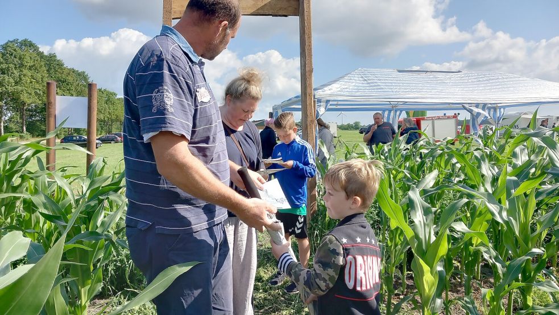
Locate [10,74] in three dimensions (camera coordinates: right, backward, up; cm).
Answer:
(-2887, -3919, 891)

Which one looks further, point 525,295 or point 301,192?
point 301,192

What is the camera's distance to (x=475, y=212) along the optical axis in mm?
2025

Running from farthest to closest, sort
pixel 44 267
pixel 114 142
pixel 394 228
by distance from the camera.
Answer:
pixel 114 142
pixel 394 228
pixel 44 267

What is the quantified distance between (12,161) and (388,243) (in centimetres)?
234

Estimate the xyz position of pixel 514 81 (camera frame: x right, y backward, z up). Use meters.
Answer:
(9.77, -15.19, 3.15)

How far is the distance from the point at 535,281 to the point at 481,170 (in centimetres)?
63

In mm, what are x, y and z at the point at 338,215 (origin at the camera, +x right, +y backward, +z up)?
(271, -1688, -268)

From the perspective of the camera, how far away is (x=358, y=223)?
5.36 ft

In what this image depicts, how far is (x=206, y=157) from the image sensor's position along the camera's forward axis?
139cm

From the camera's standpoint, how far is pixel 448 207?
1645 mm

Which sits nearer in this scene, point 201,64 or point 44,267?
point 44,267

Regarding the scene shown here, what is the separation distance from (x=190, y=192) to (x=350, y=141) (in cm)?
2934

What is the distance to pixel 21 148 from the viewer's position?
78.4 inches

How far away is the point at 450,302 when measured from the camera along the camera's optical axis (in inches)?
79.6

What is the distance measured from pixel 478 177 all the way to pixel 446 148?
28.3 inches

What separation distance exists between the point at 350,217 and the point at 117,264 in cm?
216

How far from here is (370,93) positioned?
11516 millimetres

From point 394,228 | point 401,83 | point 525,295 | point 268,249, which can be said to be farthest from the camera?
point 401,83

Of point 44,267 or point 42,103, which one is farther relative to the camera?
point 42,103

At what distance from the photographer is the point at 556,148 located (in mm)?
1835

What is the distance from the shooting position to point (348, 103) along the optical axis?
14.4 metres

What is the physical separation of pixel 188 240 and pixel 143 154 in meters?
0.35
